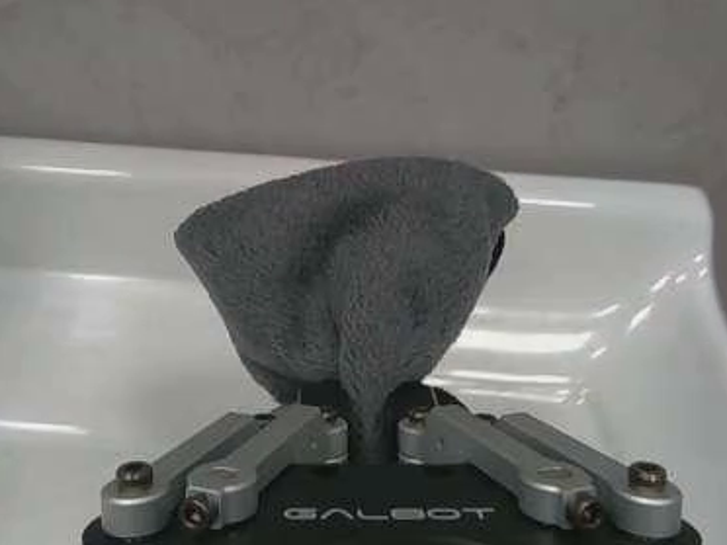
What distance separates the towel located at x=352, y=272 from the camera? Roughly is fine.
0.18 metres.
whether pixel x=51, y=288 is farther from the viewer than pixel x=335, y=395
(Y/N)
Y.
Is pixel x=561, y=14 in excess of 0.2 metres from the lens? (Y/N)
Y.
